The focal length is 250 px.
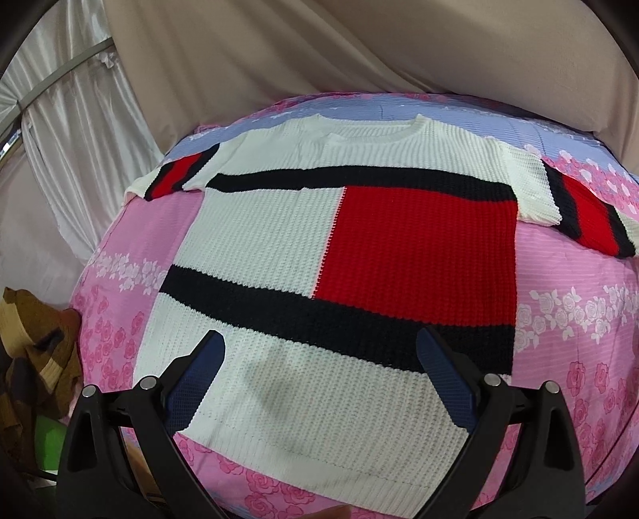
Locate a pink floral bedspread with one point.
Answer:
(567, 319)

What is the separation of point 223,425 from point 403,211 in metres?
0.30

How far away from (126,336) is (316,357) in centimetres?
29.6

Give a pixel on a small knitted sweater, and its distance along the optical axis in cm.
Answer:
(304, 256), 27.1 cm

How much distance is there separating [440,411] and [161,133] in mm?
826

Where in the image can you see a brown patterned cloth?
(36, 351)

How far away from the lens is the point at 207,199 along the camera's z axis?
1.195 feet

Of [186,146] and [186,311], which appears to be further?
[186,146]

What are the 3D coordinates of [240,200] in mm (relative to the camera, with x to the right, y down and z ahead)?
(-115, -90, 349)

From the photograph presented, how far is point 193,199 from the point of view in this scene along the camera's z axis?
1.311 feet

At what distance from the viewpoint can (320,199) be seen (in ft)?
1.03

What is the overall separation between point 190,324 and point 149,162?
604 millimetres

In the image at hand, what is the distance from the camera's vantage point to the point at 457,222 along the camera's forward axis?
9.77 inches

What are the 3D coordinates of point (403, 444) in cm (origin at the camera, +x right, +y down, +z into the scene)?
(7.0, 14.9, 15.1)

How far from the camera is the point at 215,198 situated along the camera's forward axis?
0.36 meters

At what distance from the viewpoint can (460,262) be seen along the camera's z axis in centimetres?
22.3

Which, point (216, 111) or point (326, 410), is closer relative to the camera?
point (326, 410)

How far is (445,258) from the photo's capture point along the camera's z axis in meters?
0.23

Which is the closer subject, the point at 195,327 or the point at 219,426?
the point at 219,426

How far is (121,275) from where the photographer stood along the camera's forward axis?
13.94 inches
